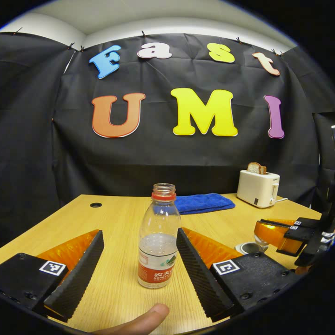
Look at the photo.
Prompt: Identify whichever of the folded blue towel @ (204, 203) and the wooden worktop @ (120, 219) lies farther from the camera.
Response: the folded blue towel

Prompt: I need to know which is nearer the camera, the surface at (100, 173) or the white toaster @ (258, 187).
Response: the white toaster @ (258, 187)

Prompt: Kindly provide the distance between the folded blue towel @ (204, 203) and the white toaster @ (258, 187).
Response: 9.9 inches

